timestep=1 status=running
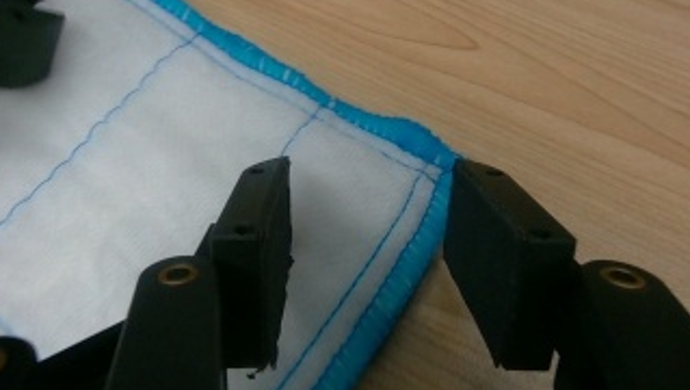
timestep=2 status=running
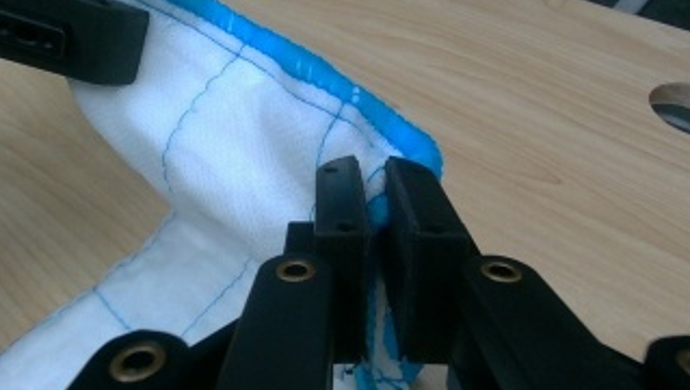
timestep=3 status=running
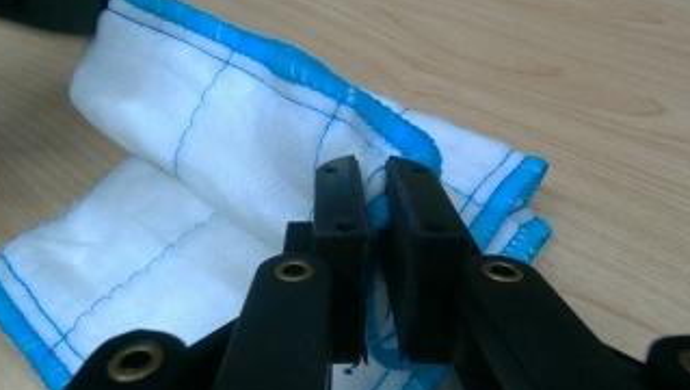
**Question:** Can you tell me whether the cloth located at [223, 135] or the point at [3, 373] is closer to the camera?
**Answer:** The cloth located at [223, 135].

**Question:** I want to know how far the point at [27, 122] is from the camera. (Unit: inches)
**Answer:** 8.3 inches.

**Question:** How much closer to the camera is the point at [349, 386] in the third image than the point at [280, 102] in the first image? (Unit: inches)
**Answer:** 1.0 inches.

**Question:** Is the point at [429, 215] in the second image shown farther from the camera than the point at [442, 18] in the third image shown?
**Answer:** Nope.

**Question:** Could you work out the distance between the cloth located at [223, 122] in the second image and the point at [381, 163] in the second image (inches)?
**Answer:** 1.5 inches.

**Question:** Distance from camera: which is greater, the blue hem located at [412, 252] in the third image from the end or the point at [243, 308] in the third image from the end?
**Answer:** The blue hem located at [412, 252] in the third image from the end.

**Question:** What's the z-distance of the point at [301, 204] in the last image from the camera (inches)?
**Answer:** 3.9 inches.

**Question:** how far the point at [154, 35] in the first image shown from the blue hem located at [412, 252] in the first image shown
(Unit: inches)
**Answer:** 4.2 inches.

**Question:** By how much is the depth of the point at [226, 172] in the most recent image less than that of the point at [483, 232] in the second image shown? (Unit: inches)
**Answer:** 4.9 inches.

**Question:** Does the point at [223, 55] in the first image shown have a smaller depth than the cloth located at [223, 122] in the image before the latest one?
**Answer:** Nope.

